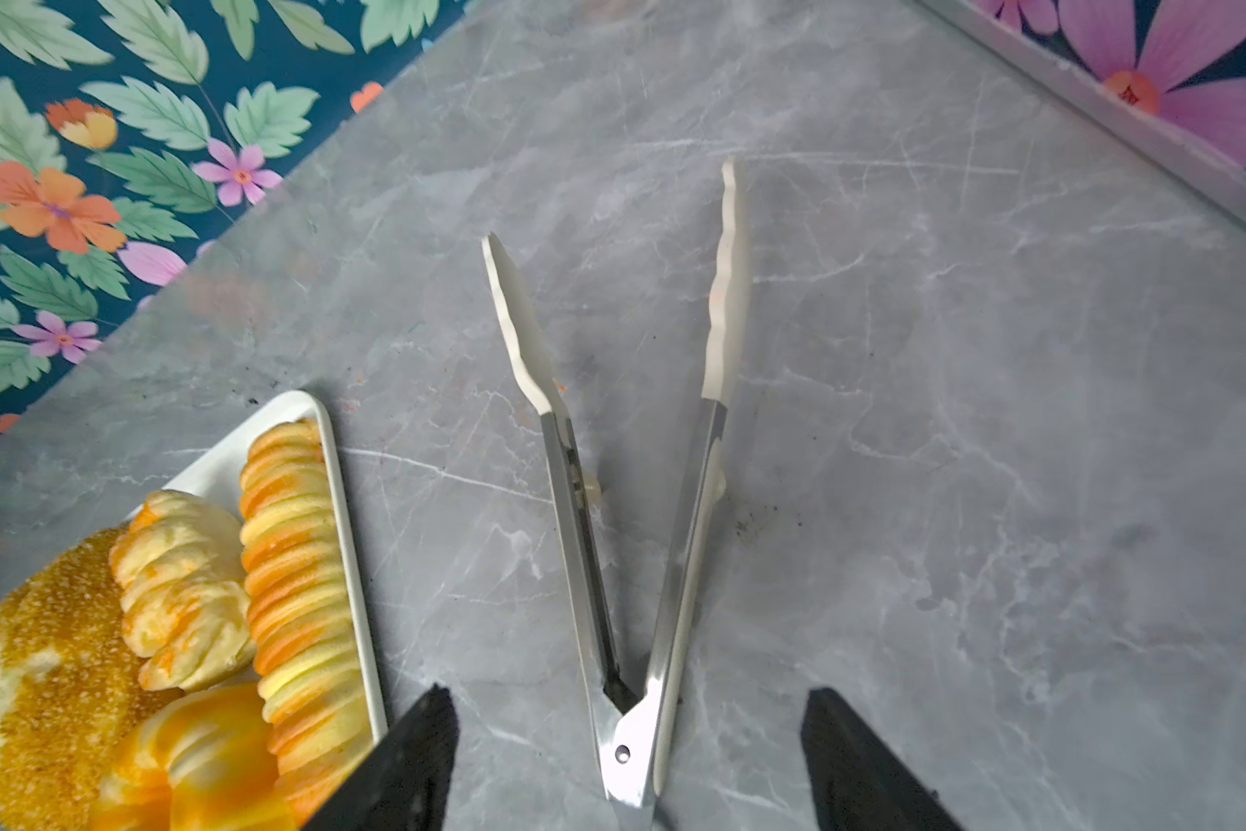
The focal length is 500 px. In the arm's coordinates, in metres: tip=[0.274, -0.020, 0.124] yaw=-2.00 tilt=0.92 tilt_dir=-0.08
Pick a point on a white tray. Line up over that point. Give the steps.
White tray: pixel (209, 479)
Spot straight below the gripper: (741, 676)
Gap right in the picture ≈ -0.349 m
Gap up in the picture ≈ 0.109 m
Picture right, in the arm's axes = (cos(yaw), sin(yaw)) = (cos(-2.00), sin(-2.00)) = (-0.416, -0.909)
Picture up, in the arm's axes = (-sin(yaw), cos(yaw)) = (0.909, -0.416)
Move = gap right * picture right + gap up * picture up = -0.349 * (-0.416, -0.909) + 0.109 * (0.909, -0.416) = (0.244, 0.272) m
Target = tip + move = (0.274, -0.020) + (0.244, 0.272) = (0.518, 0.252) m
Distance to move = sqrt(0.244^2 + 0.272^2) = 0.365 m
Lined up to begin with (within 0.02 m)? 0.365 >= 0.02, so no
